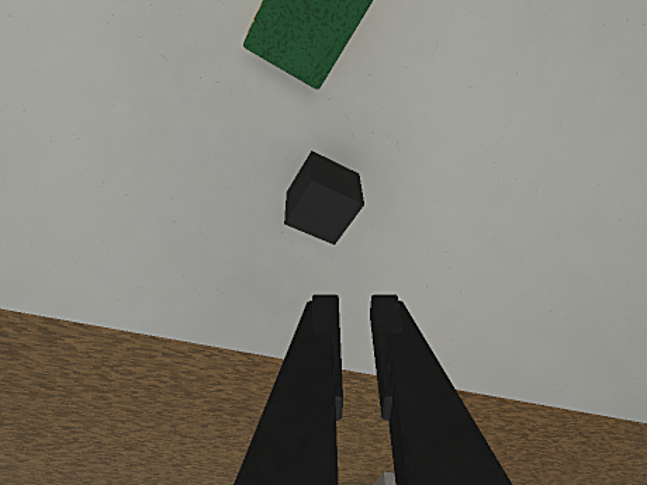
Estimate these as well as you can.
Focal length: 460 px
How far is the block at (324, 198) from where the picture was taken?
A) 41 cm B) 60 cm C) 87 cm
A)
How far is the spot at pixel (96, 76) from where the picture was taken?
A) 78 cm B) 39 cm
B)
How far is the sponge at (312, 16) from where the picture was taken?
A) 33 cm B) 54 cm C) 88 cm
A)
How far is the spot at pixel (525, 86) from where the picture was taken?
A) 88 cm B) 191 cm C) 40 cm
C)
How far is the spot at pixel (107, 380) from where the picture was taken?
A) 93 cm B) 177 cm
B)
